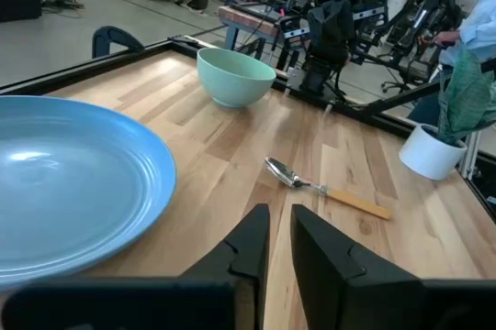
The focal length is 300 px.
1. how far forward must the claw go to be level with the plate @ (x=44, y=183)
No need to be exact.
0.17 m.
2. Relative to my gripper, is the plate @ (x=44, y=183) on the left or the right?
Left.
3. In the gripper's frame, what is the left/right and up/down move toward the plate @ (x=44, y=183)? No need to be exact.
Left 0.22 m, then down 0.06 m.
